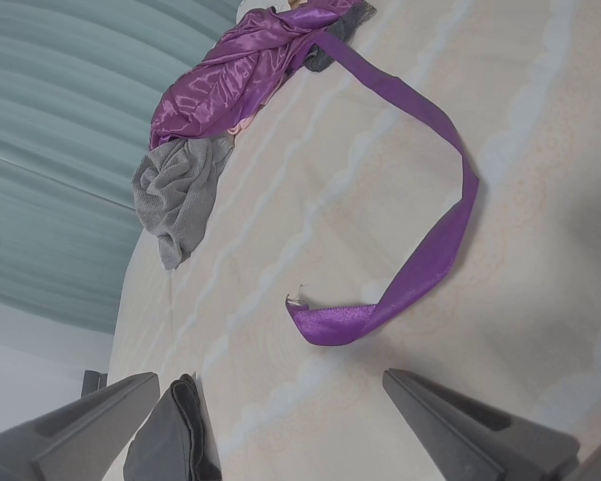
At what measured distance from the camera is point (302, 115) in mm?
225

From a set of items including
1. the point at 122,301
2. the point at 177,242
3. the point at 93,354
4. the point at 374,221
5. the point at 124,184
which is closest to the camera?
the point at 374,221

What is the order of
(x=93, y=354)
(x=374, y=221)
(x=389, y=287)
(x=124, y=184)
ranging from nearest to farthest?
(x=389, y=287) < (x=374, y=221) < (x=124, y=184) < (x=93, y=354)

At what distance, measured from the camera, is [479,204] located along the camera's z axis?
0.090 meters

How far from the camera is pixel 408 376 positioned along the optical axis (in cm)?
8.2

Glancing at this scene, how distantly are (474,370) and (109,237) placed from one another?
207.5 centimetres

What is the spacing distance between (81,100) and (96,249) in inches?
44.02

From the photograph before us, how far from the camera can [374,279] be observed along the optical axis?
0.115 metres

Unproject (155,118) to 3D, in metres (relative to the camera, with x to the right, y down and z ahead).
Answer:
(-0.242, -0.216, 0.355)

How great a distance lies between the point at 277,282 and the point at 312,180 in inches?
3.02

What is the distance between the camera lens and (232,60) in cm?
30.2

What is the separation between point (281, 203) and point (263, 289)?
0.071 metres

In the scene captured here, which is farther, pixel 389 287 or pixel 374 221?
pixel 374 221

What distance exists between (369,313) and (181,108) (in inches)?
15.88

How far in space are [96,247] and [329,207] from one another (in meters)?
2.086

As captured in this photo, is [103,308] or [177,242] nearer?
[177,242]

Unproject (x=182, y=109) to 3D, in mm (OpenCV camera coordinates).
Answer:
(-182, -214, 339)

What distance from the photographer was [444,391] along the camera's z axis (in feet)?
0.217

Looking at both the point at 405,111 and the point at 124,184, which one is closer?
the point at 405,111

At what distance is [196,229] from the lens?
12.47 inches

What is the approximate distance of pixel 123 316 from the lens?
0.844 meters

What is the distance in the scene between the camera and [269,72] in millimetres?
296

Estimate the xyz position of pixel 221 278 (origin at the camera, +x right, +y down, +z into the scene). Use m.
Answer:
(-0.078, 0.037, 0.233)
